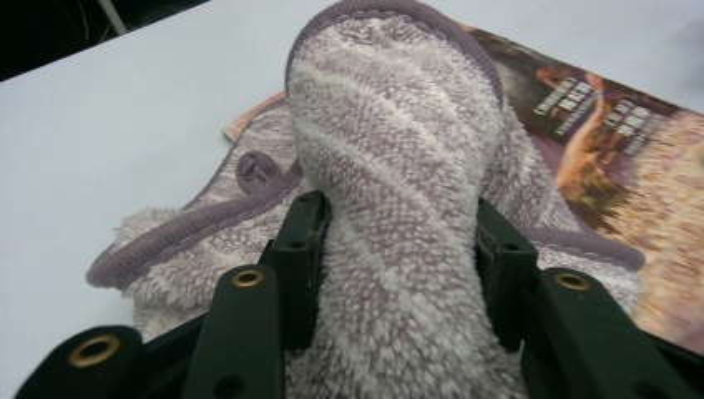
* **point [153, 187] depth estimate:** 8 in
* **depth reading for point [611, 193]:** 7 in
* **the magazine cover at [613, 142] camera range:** 8 in
